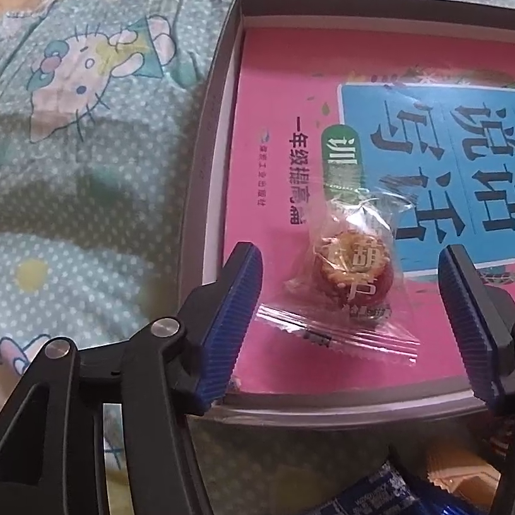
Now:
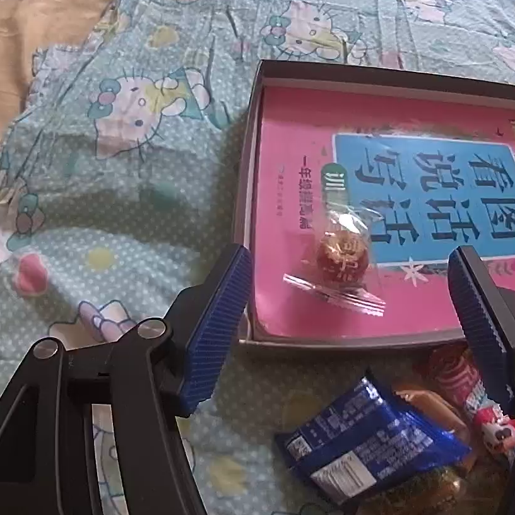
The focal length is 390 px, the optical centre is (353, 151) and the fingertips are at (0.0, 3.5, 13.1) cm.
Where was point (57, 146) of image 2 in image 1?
out of view
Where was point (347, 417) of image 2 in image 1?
out of view
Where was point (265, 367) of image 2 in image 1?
[241, 433]
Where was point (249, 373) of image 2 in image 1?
[218, 443]
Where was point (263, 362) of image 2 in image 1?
[237, 430]
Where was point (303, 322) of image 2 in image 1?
[294, 375]
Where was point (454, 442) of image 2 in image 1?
out of view
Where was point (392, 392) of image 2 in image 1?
[428, 483]
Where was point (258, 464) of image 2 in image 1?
out of view
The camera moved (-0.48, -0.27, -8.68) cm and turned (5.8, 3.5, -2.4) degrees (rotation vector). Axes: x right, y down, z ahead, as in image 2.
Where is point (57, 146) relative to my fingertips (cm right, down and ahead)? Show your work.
Same point in image 1: out of view, so can't triangulate
Estimated depth ≈ 23.3 cm
Right of the camera ≈ -22.4 cm
Down from the camera ≈ -0.4 cm
Offset = (right, down, depth) - fingertips = (-22.4, -0.4, 23.3) - (0.0, 3.5, 13.1) = (-22.4, -3.9, 10.2) cm
If I closed now, would that point be between the fingertips? no
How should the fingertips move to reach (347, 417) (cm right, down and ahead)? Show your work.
Same point in image 1: out of view, so can't triangulate
Estimated depth ≈ 15.9 cm
Right of the camera ≈ -0.3 cm
Down from the camera ≈ 13.1 cm
Offset = (right, down, depth) - fingertips = (-0.3, 13.1, 15.9) - (0.0, 3.5, 13.1) = (-0.3, 9.6, 2.8) cm
If I closed now, would that point be between the fingertips? no
